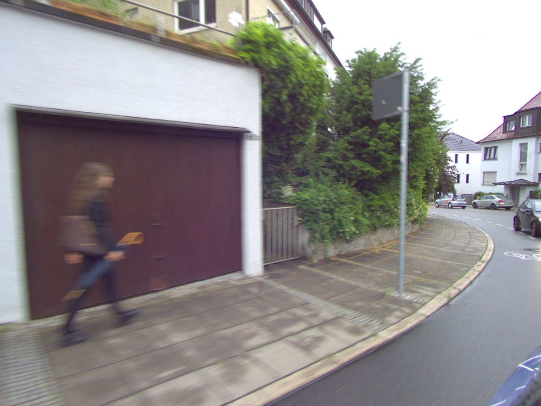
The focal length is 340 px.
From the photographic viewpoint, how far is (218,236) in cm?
515

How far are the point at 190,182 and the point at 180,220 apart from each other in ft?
1.80

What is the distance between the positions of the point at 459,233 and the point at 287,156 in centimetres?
894

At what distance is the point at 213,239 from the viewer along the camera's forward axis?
5.10 metres

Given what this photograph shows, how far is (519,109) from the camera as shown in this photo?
124 ft

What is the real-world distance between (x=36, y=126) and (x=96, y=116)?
613 mm

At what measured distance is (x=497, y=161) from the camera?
1638 inches

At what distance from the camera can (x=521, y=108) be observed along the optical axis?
136ft

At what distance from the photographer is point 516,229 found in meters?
15.9

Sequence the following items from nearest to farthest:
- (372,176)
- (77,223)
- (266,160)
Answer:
1. (77,223)
2. (266,160)
3. (372,176)

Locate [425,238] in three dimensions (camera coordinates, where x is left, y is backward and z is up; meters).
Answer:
(-4.88, -10.76, -1.08)

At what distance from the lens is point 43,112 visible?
333 cm

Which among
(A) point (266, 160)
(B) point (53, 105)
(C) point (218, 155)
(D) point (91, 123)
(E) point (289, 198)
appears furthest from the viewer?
(A) point (266, 160)

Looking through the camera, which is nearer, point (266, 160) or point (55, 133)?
point (55, 133)

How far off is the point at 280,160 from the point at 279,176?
383 millimetres

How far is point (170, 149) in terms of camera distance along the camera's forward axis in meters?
4.57

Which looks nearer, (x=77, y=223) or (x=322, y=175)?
(x=77, y=223)

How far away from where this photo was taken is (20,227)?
341 cm

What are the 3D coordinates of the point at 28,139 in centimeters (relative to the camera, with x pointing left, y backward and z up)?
(258, -349, 65)

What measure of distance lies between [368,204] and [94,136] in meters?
6.45

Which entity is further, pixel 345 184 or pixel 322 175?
pixel 322 175

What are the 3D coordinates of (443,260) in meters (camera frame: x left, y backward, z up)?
(-3.86, -7.65, -1.24)

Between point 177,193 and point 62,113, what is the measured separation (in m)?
1.68
